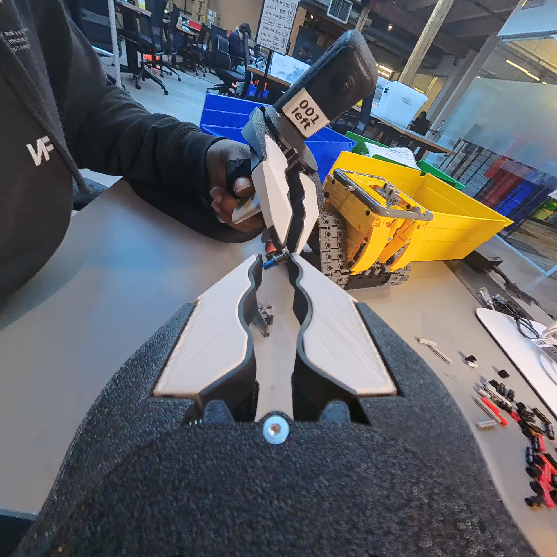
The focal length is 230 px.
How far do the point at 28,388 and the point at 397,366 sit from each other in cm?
19.8

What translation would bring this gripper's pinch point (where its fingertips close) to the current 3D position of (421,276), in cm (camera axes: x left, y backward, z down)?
(-24.1, -24.2, 1.0)

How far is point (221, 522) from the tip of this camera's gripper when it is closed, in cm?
12.6

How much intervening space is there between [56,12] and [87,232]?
201 mm

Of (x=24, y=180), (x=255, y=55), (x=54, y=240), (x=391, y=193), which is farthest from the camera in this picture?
(x=255, y=55)

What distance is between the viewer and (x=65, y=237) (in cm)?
22.5

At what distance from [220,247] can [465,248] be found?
1.565ft

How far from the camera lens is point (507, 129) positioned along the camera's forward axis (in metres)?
3.855

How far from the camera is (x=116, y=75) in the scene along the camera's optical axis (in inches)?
84.01

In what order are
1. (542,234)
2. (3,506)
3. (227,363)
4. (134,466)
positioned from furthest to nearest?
(542,234) > (3,506) > (227,363) > (134,466)

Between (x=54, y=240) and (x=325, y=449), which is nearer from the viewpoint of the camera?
(x=325, y=449)

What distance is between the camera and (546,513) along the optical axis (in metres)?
0.176

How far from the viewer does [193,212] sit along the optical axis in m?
0.300

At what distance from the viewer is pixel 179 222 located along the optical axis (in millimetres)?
295

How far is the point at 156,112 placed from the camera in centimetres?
279.6

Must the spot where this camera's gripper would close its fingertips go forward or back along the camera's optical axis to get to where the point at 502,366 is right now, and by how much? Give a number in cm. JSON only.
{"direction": "forward", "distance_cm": 13.4}

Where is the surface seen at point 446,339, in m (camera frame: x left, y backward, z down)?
(-0.210, -0.292, 0.076)

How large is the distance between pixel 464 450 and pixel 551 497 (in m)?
0.258

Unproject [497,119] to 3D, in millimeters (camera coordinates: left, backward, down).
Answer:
(-3771, -4020, -2742)

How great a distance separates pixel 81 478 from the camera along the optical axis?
47mm

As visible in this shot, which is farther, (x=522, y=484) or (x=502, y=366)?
(x=502, y=366)

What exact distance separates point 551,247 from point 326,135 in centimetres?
570.8

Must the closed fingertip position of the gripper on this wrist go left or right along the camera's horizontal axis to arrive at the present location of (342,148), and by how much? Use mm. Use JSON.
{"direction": "right", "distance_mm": 142}

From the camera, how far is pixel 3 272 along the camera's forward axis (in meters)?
0.161

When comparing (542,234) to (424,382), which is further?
(542,234)

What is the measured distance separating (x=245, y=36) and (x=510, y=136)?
4.354 m

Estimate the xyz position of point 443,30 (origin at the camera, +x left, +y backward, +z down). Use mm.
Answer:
(-3476, -4917, -5222)
